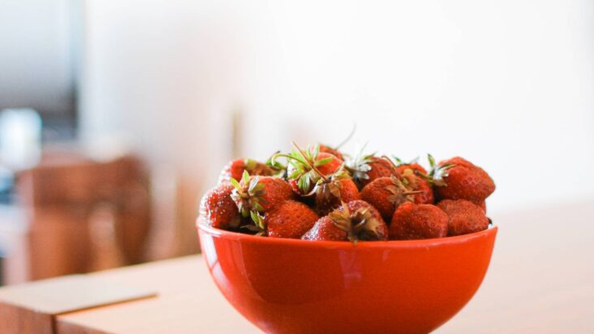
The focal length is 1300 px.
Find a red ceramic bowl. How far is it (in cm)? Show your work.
Pixel: (347, 287)
Endpoints: (216, 284), (476, 287)
Span in pixels = sqrt((476 - 216)**2 + (287 - 284)**2) = 260 px
True span ~ 13.5 cm
Depth = focal length * true span / span in pixels = 1300 * 13.5 / 260 = 67.5 cm
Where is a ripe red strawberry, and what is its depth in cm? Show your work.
Pixel: (350, 224)
Endpoints: (303, 236), (383, 220)
Span in pixels = sqrt((383 - 303)**2 + (236 - 220)**2) = 82 px
True span ~ 4.1 cm
Depth = focal length * true span / span in pixels = 1300 * 4.1 / 82 = 65.0 cm
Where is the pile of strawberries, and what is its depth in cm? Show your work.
Pixel: (350, 197)
Endpoints: (204, 197), (488, 197)
Span in pixels = 488 - 204 = 284 px
True span ~ 14.7 cm
Depth = focal length * true span / span in pixels = 1300 * 14.7 / 284 = 67.3 cm
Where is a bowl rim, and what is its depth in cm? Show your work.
Pixel: (336, 242)
Endpoints: (196, 228), (494, 233)
Span in pixels = sqrt((494 - 196)**2 + (233 - 228)**2) = 298 px
True span ~ 15.3 cm
Depth = focal length * true span / span in pixels = 1300 * 15.3 / 298 = 66.7 cm
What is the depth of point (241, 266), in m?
0.680
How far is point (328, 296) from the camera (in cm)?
66.7
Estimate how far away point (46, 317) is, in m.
0.784
